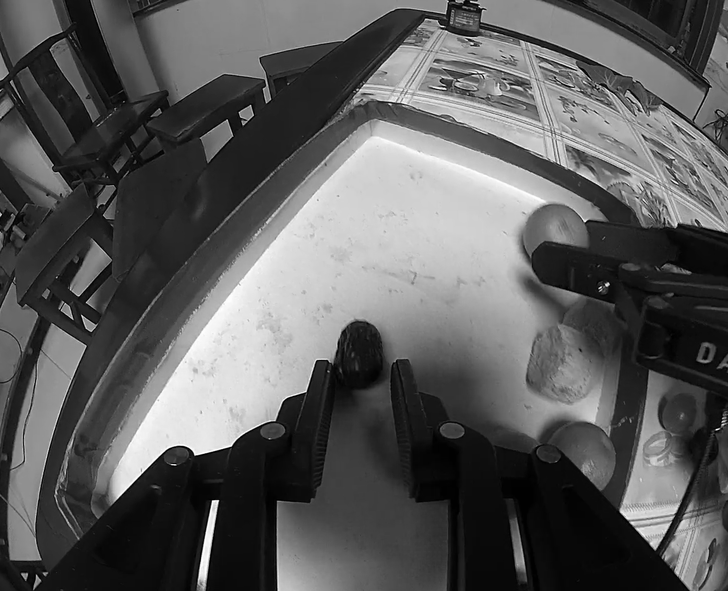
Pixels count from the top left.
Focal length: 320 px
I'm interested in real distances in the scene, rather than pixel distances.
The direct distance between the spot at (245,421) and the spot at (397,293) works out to 0.090 meters.
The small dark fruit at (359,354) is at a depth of 0.119 meters.
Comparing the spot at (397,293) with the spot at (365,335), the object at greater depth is the spot at (397,293).
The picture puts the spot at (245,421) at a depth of 0.121 meters.
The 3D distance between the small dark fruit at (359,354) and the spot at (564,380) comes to 0.082 meters.
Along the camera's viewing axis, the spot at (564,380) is 0.106 meters out.
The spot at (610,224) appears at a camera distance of 0.128 meters.
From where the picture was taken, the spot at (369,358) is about 0.120 meters away.
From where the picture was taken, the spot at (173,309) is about 0.123 meters away.
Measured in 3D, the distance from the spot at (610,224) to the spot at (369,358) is 0.141 meters.
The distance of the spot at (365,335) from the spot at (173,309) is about 0.084 meters.
